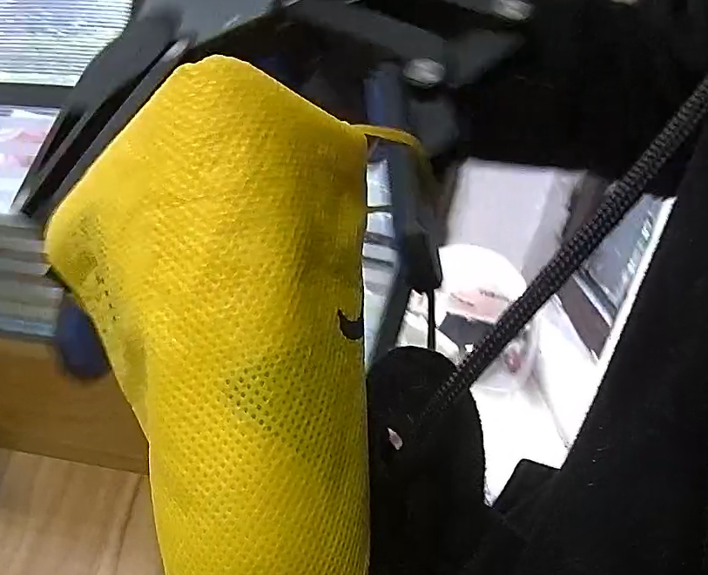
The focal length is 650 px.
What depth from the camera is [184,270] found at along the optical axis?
8.4 cm

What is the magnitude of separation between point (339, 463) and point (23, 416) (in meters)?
0.58

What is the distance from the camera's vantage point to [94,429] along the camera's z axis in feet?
1.91

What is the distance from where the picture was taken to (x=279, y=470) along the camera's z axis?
0.08 metres

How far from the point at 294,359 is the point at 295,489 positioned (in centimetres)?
1.7

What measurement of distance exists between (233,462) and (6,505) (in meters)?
0.55

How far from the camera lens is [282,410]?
3.32 inches

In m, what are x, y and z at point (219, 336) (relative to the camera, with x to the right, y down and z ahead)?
(-0.017, 0.006, 0.083)

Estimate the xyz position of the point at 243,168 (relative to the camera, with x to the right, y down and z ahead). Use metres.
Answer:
(-0.014, -0.016, 0.086)

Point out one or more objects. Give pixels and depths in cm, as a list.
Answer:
- rolled yellow shopping bag (262, 391): 8.4 cm

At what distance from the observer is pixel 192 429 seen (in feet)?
0.28

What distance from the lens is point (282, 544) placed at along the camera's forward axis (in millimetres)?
83

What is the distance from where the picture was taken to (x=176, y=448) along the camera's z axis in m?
0.09

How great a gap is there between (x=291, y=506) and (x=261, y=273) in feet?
0.10

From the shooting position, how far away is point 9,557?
1.511ft
